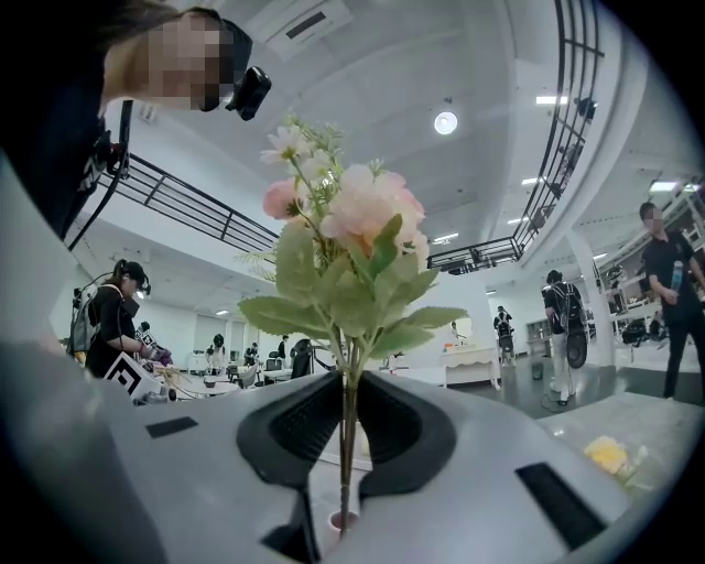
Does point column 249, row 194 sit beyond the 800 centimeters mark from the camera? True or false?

false

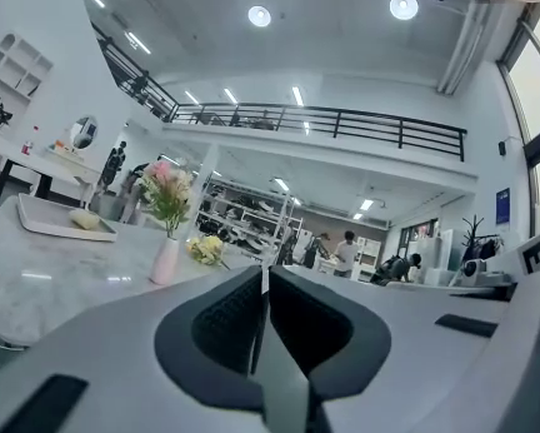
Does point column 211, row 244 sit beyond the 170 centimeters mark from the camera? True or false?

false

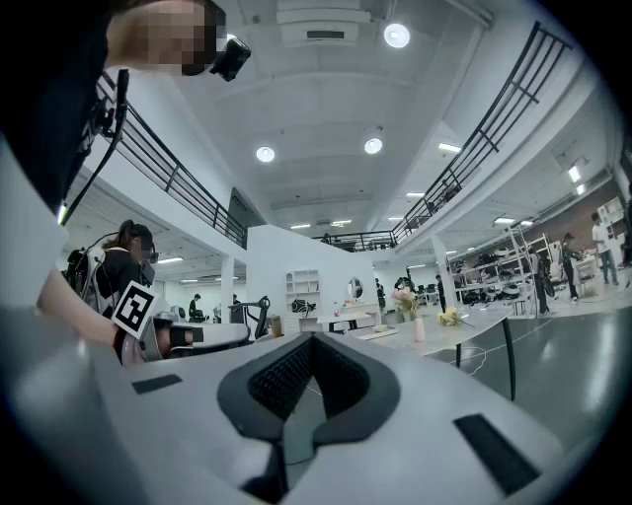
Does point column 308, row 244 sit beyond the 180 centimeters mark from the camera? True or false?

true

